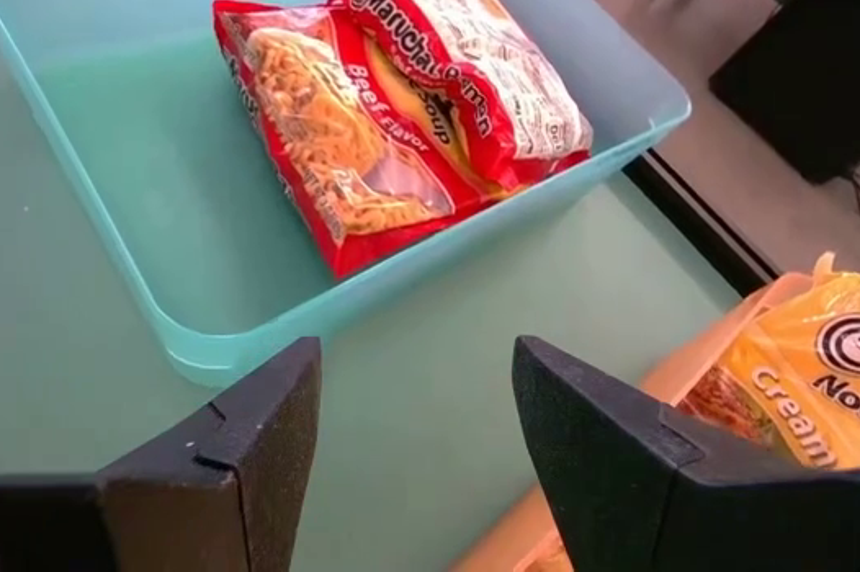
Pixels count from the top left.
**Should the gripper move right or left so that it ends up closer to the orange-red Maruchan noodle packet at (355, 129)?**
left

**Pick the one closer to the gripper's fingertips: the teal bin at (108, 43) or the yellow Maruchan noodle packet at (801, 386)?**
yellow Maruchan noodle packet

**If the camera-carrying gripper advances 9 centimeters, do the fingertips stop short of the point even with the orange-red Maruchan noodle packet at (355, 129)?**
yes

